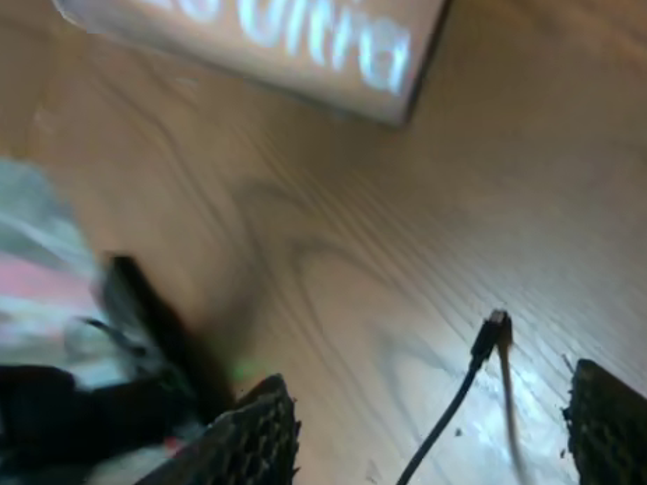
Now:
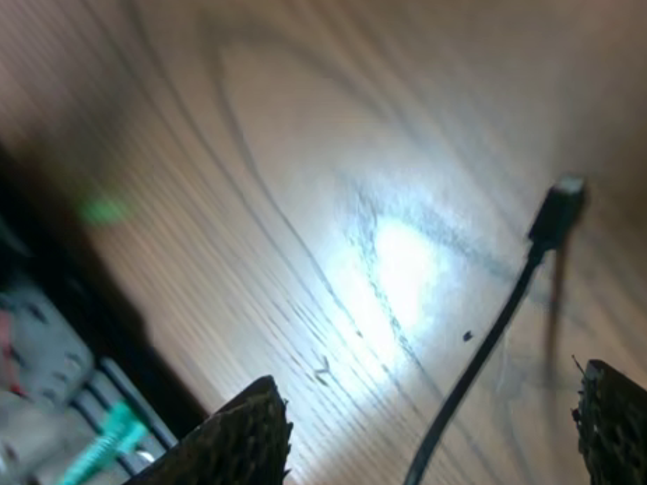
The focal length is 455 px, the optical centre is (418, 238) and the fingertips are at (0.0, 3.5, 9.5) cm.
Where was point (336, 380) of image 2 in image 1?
[380, 478]
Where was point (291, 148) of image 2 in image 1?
[340, 313]
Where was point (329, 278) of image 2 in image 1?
[369, 400]
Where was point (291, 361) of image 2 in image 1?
[351, 468]
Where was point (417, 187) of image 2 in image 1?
[415, 331]
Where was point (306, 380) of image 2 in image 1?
[361, 480]
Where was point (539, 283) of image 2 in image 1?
[491, 386]
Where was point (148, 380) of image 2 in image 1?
out of view
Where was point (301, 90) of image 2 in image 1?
[343, 276]
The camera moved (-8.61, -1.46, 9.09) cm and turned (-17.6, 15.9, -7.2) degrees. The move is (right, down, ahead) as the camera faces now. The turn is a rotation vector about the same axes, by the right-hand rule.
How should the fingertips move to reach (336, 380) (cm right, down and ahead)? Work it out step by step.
In image 1: (380, 478)
Lens distortion: small
Without the rotation = (380, 478) rotated by (17.6, -15.9, 7.2) degrees = (236, 316)
Disparity in x = 236 − 336 = -100 px
Pixels from centre = 236 − 418 = -182 px
Depth = (focal length × move right − pixels from centre × move ahead) / disparity = (455 × (-8.61) − (-182) × 9.09) / (-100) = (-3917.55 − (-1654.38)) / (-100) = -2263.17 / (-100) = 22.6 cm
Right of the camera = (x − centre x) × depth / focal length = (336 − 418) × 22.6 / 455 = -4.1 cm
Down from the camera = (y − centre y) × depth / focal length = (380 − 238) × 22.6 / 455 = 7.1 cm
Offset = (right, down, depth) − fingertips = (-4.1, 7.1, 22.6) − (0.0, 3.5, 9.5) = (-4.1, 3.6, 13.1) cm
Between the fingers? no
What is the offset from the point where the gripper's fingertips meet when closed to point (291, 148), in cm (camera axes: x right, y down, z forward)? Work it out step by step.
In image 1: (340, 313)
Lens distortion: small
Without the rotation = (340, 313) rotated by (17.6, -15.9, 7.2) degrees = (198, 152)
Disparity in x = 198 − 291 = -93 px
Pixels from centre = 198 − 418 = -220 px
Depth = (focal length × move right − pixels from centre × move ahead) / disparity = (455 × (-8.61) − (-220) × 9.09) / (-93) = (-3917.55 − (-1999.8)) / (-93) = -1917.75 / (-93) = 20.6 cm
Right of the camera = (x − centre x) × depth / focal length = (291 − 418) × 20.6 / 455 = -5.7 cm
Down from the camera = (y − centre y) × depth / focal length = (148 − 238) × 20.6 / 455 = -4.1 cm
Offset = (right, down, depth) − fingertips = (-5.7, -4.1, 20.6) − (0.0, 3.5, 9.5) = (-5.7, -7.6, 11.1) cm
Between the fingers? no
